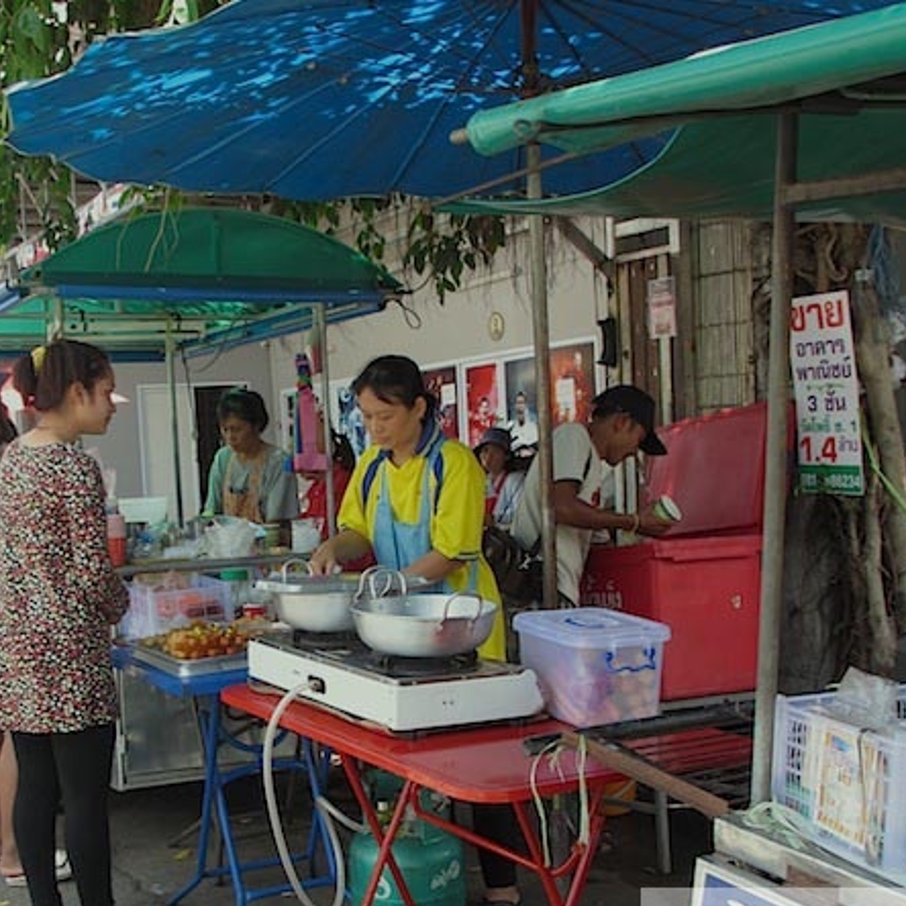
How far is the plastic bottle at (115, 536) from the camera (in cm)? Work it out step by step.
Edges: (115, 498), (118, 567)
True size ≈ 30.2 cm
Size in the image = √((118 - 115)² + (567 - 498)²) = 69 px
Focal length ≈ 1160 px
Distance = focal length · true size / size in the image = 1160 · 30.2 / 69 = 507.7 cm
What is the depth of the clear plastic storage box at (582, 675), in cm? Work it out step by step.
Edges: (512, 630), (670, 631)
True size ≈ 36.6 cm
Size in the image = √((670 - 512)² + (631 - 630)²) = 158 px
Distance = focal length · true size / size in the image = 1160 · 36.6 / 158 = 268.7 cm
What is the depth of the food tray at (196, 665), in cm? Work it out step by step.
Edges: (132, 659), (247, 667)
True size ≈ 37.7 cm
Size in the image = √((247 - 132)² + (667 - 659)²) = 115 px
Distance = focal length · true size / size in the image = 1160 · 37.7 / 115 = 380.3 cm
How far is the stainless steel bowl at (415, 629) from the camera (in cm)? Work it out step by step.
Edges: (353, 623), (495, 623)
True size ≈ 32.7 cm
Size in the image = 495 - 353 = 142 px
Distance = focal length · true size / size in the image = 1160 · 32.7 / 142 = 267.1 cm
